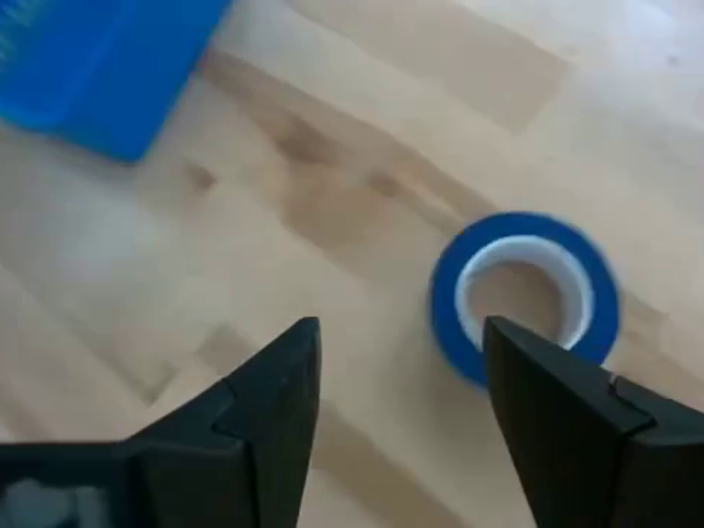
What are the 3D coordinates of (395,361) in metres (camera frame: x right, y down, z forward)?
(0.017, 0.038, 0.185)

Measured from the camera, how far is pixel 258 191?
0.21 meters

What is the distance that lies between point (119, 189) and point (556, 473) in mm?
212

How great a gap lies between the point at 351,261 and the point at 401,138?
0.06 m

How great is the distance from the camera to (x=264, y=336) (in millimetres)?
194

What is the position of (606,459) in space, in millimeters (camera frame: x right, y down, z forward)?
(34, 26, 63)

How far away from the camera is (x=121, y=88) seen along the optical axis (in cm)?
18.4

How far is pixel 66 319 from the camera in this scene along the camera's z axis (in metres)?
0.21

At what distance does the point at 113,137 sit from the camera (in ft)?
0.64

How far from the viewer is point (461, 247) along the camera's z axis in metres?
0.18

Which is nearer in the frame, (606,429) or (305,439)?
(606,429)

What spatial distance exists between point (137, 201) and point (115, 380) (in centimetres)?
7.8

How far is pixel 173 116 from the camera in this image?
227 mm

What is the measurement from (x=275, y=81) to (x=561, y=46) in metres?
0.13

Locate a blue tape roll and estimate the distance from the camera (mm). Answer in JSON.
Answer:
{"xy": [524, 299], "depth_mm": 184}

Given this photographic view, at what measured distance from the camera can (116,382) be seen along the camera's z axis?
0.20 metres

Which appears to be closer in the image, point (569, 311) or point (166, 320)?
point (569, 311)
